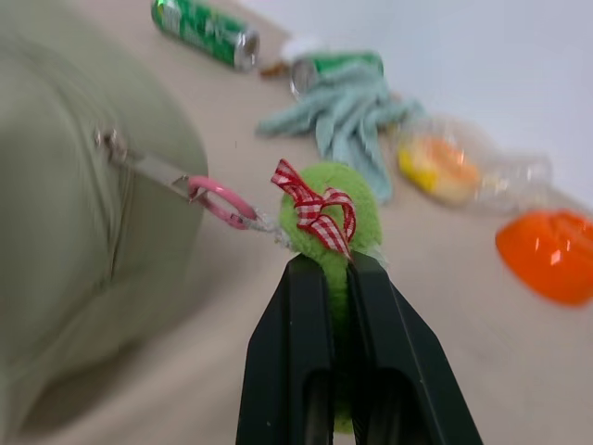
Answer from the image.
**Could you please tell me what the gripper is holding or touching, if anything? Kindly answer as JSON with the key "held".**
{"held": "green plush keychain with a checked ribbon"}

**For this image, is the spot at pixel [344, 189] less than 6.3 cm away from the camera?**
No.

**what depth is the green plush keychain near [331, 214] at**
Approx. 8.9 cm.

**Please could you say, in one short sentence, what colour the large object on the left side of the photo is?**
It is a greyish green.

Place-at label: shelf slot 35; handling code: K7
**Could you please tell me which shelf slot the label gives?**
Shelf slot 35

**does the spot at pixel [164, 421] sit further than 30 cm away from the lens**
No.

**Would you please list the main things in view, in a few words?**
Plush keychain, bag, cans, glove, plastic-wrapped item, rounded plastic object

